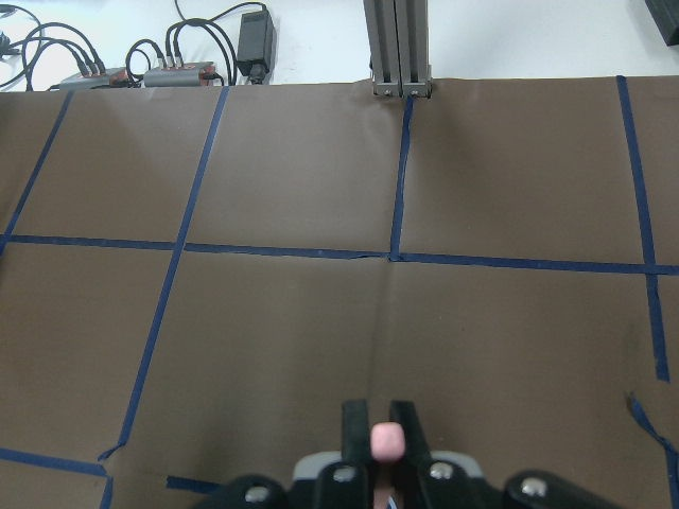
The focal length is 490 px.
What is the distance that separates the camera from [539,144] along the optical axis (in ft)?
1.76

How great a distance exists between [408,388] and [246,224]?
0.837 feet

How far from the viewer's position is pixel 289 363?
0.48m

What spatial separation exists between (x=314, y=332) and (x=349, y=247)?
0.10 m

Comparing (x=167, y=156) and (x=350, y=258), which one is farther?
(x=167, y=156)

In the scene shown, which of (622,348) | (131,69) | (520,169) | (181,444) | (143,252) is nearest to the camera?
(622,348)

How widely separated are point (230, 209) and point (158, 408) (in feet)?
0.75

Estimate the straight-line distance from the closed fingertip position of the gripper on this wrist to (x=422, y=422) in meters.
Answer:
0.30

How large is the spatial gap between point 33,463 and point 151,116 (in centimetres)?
43.1

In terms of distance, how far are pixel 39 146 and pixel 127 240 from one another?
22.6cm

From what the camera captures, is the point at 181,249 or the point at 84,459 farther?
the point at 181,249

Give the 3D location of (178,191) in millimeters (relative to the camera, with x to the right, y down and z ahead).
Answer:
(-202, -73, 594)

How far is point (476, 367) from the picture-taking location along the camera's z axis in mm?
450

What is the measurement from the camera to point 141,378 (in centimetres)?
50.2

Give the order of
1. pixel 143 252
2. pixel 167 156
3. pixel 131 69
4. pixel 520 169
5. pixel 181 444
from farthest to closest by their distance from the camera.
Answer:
pixel 131 69
pixel 167 156
pixel 143 252
pixel 520 169
pixel 181 444

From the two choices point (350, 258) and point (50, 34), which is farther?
point (50, 34)

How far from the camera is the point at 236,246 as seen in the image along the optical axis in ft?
1.80

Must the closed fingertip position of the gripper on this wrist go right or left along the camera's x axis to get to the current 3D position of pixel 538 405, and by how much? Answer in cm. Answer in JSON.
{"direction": "right", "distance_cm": 15.7}

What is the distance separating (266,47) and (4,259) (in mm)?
461

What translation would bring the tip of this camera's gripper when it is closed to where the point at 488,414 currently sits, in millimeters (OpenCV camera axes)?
(115, 83, 272)

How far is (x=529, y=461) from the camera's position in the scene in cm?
41.0

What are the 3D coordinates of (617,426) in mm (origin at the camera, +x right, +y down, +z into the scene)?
(228, 147, 410)

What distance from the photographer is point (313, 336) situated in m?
0.49

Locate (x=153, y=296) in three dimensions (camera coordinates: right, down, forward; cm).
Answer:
(-21.2, 5.0, 54.0)

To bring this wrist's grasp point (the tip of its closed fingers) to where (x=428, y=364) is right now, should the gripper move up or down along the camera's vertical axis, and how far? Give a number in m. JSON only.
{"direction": "down", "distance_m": 0.045}

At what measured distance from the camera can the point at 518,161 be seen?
1.744 feet

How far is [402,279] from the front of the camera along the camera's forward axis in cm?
49.8
